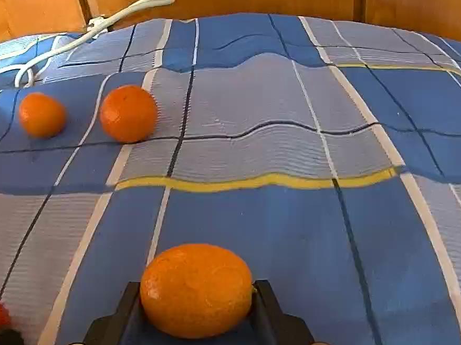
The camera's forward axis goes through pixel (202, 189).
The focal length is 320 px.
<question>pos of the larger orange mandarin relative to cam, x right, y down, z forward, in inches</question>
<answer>[0.0, 1.1, 3.9]</answer>
